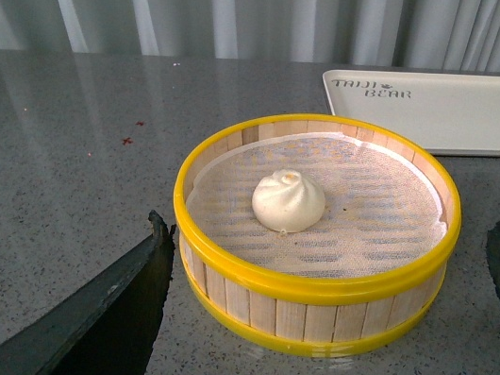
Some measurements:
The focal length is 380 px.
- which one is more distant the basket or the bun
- The bun
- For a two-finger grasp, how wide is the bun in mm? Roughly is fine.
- 57 mm
